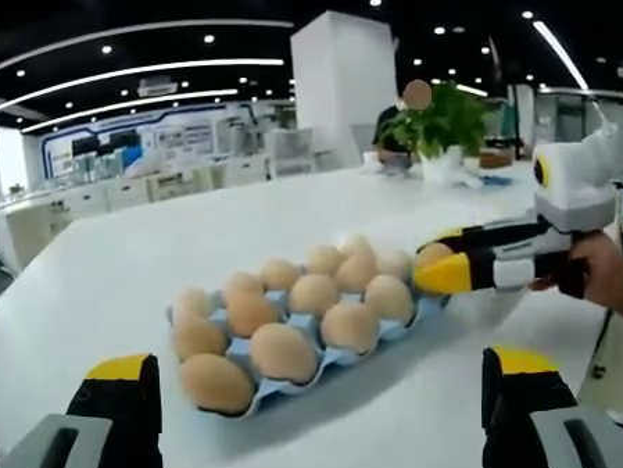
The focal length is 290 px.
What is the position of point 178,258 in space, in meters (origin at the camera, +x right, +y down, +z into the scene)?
(-0.226, 0.044, 0.466)

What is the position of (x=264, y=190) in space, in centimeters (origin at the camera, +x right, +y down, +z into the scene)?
(-17.1, -15.4, 105.2)

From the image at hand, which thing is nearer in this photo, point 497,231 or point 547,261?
point 547,261

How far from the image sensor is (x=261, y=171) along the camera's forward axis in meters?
2.962

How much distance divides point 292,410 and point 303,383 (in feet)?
0.086

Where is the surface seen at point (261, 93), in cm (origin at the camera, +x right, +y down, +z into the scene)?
(-107.4, -296.6, 572.4)

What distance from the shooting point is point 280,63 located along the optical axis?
532.0cm

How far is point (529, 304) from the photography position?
0.247 metres

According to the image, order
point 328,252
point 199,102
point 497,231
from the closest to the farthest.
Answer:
point 497,231
point 328,252
point 199,102

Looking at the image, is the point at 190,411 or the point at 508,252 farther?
the point at 508,252

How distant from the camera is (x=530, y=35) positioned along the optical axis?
2.884 metres

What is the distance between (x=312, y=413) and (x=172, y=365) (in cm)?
13.1

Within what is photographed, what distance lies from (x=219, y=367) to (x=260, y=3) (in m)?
4.152

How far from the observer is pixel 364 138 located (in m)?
1.830

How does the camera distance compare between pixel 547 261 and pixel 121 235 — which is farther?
pixel 121 235

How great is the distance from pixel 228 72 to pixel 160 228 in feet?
19.293

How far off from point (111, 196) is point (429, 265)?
109.01 inches

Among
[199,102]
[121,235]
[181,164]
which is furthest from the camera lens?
[199,102]

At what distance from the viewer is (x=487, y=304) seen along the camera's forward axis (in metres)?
0.265

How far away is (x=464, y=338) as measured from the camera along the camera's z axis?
0.740 feet

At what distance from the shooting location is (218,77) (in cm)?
534.4

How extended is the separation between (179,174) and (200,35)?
272.2 cm

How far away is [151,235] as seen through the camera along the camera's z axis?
61.5 cm
